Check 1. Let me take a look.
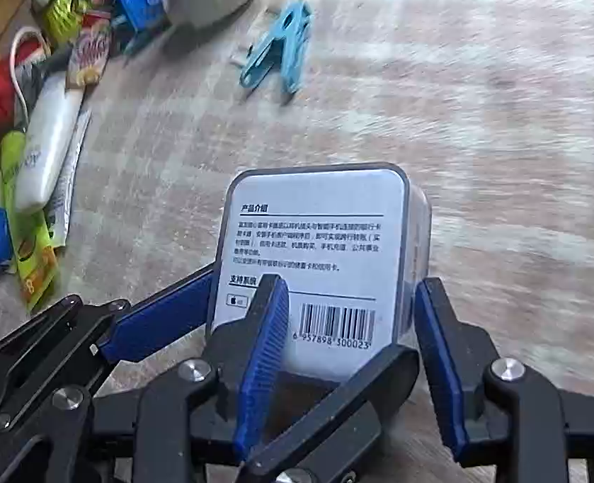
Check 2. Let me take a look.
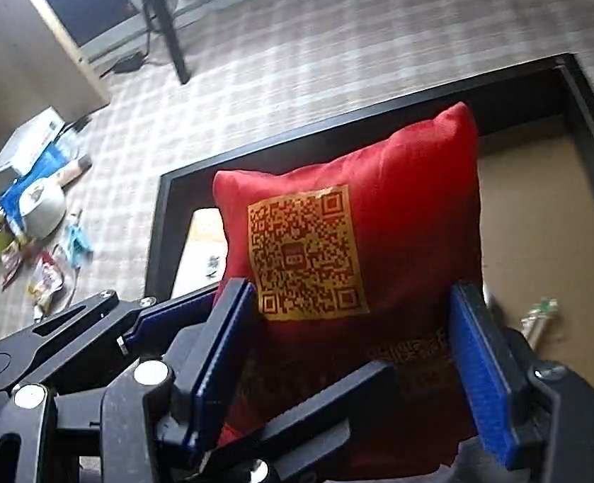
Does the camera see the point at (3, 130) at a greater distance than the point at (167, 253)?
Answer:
yes
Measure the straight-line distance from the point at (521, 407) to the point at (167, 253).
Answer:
Estimated: 0.286 m.
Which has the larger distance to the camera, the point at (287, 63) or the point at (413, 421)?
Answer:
The point at (287, 63), by depth.
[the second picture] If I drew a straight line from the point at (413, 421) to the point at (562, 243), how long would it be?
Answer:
Somewhere around 0.168 m.
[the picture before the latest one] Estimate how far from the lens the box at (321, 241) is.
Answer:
0.129 m, roughly.
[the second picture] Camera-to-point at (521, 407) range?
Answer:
Maybe 0.070 m.
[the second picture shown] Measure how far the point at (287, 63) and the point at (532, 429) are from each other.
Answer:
~0.391 m
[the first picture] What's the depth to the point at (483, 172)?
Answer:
0.151 m from the camera.
